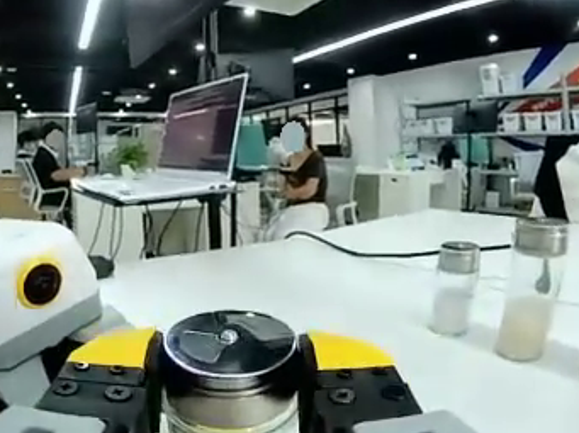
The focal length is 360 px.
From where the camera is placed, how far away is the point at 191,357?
0.098 meters

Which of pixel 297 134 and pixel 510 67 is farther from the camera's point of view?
pixel 510 67

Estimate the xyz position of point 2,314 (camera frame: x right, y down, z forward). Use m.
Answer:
(-0.122, 0.049, 0.116)

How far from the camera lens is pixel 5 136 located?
4632 mm

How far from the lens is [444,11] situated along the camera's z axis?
3.194 m

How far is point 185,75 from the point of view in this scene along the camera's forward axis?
4943mm

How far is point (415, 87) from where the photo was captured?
5.181 m

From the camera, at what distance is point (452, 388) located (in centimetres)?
24.0

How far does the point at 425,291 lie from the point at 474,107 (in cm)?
349.6

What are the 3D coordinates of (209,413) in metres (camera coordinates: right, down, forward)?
(-0.021, 0.060, 0.095)

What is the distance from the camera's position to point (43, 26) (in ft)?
10.927

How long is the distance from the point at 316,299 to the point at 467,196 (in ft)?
12.134

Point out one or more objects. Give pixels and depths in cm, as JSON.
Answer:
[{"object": "round lid", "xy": [230, 352], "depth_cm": 10.2}, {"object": "laptop", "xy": [201, 124], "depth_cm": 81.0}]

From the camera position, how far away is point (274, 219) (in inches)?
89.83

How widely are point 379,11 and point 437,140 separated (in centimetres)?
212.3

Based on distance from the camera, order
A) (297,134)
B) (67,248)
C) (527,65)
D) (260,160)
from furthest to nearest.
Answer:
(527,65) → (297,134) → (260,160) → (67,248)

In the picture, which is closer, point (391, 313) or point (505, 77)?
point (391, 313)

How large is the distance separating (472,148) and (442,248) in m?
3.619
